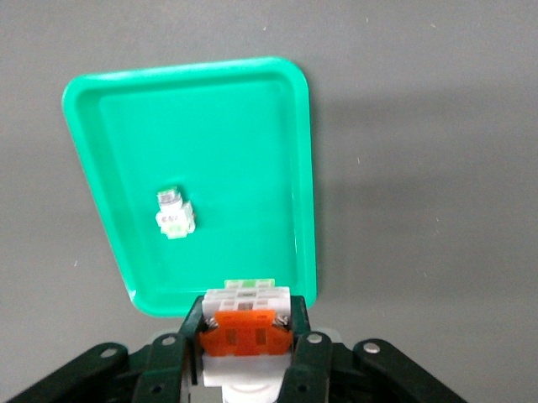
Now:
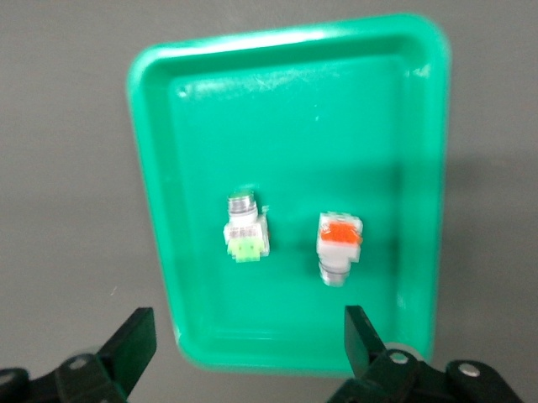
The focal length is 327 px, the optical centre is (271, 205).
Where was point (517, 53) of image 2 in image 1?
[363, 82]
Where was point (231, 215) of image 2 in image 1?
[161, 204]
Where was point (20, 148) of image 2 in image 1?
out of view
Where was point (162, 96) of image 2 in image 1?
[95, 112]
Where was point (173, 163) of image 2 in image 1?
[111, 164]
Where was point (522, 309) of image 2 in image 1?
[381, 261]
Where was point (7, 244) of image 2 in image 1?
out of view
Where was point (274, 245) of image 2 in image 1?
[199, 222]
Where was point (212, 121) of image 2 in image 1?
[139, 131]
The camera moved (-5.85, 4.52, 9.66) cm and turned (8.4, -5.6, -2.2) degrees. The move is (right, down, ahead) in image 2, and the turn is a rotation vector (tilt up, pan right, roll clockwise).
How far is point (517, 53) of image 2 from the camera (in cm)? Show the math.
In image 1: (363, 82)
Lens distortion: small
Corrected for the turn = (363, 82) rotated by (-8.4, 5.6, 2.2) degrees = (398, 135)
Parallax in x = 398 - 517 = -119 px
Pixels from centre = 398 - 271 = 127 px
Depth = (focal length * move right - pixels from centre * move ahead) / parallax = (327 * (-5.85) - 127 * 9.66) / (-119) = (-1912.95 - 1226.82) / (-119) = -3139.77 / (-119) = 26.4 cm
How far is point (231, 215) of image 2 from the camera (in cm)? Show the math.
In image 1: (161, 204)
Lens distortion: small
Corrected for the turn = (161, 204) rotated by (-8.4, 5.6, 2.2) degrees = (194, 248)
Parallax in x = 194 - 231 = -37 px
Pixels from centre = 194 - 271 = -77 px
Depth = (focal length * move right - pixels from centre * move ahead) / parallax = (327 * (-5.85) - (-77) * 9.66) / (-37) = (-1912.95 - (-743.82)) / (-37) = -1169.13 / (-37) = 31.6 cm
